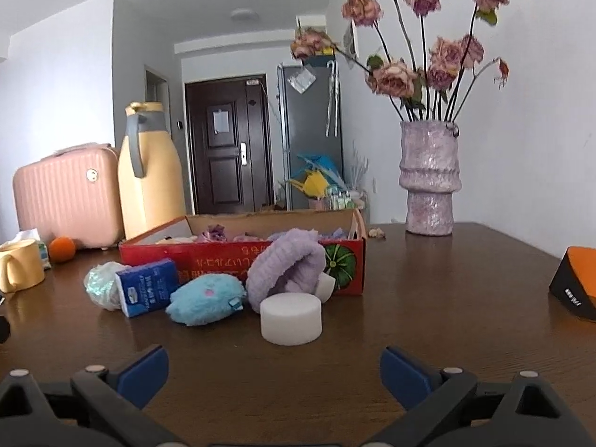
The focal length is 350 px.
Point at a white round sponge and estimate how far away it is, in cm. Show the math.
Pixel: (290, 312)
Edges: (260, 320), (321, 318)
Apparent span = sqrt((321 - 260)^2 + (320 - 318)^2) = 61 px
Physical span ≈ 5.5 cm
Distance from the camera = focal length * physical span / apparent span = 350 * 5.5 / 61 = 31.6 cm
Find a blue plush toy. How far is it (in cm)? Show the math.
Pixel: (207, 298)
Edges: (169, 316), (242, 284)
Apparent span = sqrt((242 - 169)^2 + (316 - 284)^2) = 80 px
Physical span ≈ 8.5 cm
Distance from the camera = focal length * physical span / apparent span = 350 * 8.5 / 80 = 37.2 cm
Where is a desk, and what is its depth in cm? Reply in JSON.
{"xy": [440, 303], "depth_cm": 36.7}
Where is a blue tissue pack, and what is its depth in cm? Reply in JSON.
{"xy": [147, 286], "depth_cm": 39.0}
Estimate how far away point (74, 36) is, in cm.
227.2
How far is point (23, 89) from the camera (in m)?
2.41
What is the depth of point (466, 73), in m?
0.71
